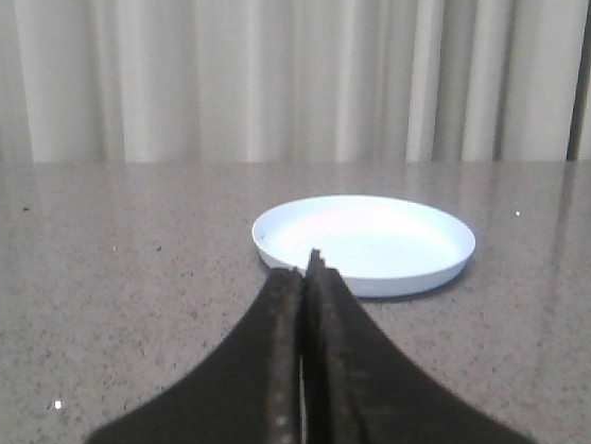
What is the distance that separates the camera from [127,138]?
75.0 cm

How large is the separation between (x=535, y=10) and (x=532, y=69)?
3.26 inches

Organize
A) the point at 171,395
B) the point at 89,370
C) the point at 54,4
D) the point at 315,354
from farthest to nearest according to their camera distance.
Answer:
1. the point at 54,4
2. the point at 89,370
3. the point at 315,354
4. the point at 171,395

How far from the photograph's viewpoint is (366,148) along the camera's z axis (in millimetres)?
769

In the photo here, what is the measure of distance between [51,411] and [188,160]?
0.536m

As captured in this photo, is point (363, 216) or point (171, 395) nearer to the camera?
point (171, 395)

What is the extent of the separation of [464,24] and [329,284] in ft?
2.348

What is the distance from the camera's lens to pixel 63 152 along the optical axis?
748 millimetres

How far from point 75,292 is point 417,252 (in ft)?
0.885

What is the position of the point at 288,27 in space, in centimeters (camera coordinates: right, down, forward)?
(-1.0, -27.0, 70.8)

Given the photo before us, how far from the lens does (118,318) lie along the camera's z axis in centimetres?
34.6

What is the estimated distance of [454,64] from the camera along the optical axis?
742 millimetres

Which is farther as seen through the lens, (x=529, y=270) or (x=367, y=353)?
(x=529, y=270)

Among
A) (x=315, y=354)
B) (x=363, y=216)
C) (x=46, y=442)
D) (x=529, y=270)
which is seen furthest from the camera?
(x=363, y=216)

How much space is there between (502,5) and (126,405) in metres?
0.694

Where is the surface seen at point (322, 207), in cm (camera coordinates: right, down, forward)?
(2.6, -1.4, 51.8)

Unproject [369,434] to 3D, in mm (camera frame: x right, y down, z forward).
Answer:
(9, 24, 62)

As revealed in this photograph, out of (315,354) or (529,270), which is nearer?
(315,354)

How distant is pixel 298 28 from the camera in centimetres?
71.4

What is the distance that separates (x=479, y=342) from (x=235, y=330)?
0.864 feet

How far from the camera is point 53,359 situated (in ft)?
0.996

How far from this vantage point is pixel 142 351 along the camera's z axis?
31.1 centimetres

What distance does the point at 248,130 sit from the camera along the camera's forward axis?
29.35 inches
